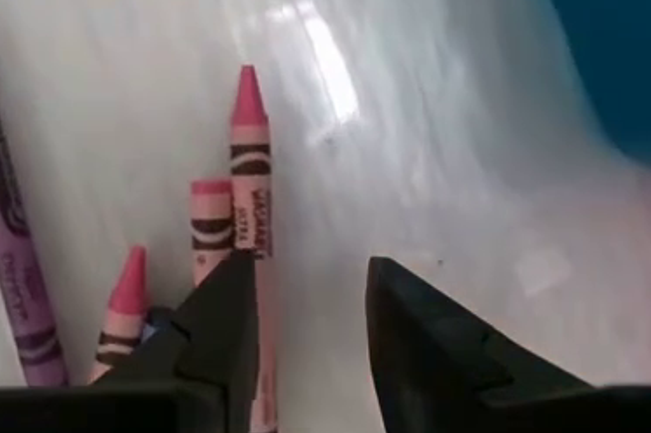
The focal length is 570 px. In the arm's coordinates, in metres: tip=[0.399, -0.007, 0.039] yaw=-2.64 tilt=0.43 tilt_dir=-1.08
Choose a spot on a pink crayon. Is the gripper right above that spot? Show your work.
Pink crayon: pixel (252, 226)
Spot straight below the gripper: (310, 277)
Gap right in the image ≈ -0.011 m
Gap up in the image ≈ 0.011 m
Image right, in the arm's axes = (cos(yaw), sin(yaw)) = (cos(-2.64), sin(-2.64)) = (-0.877, -0.481)
Image up, in the arm's axes = (-sin(yaw), cos(yaw)) = (0.481, -0.877)
Move = gap right * image right + gap up * image up = -0.011 * (-0.877, -0.481) + 0.011 * (0.481, -0.877) = (0.015, -0.004) m
Goal = tip + move = (0.399, -0.007) + (0.015, -0.004) = (0.414, -0.011) m
Length of the move = sqrt(0.015^2 + (-0.004)^2) = 0.016 m
Lined up (within 0.02 m)? 0.016 < 0.02, so yes
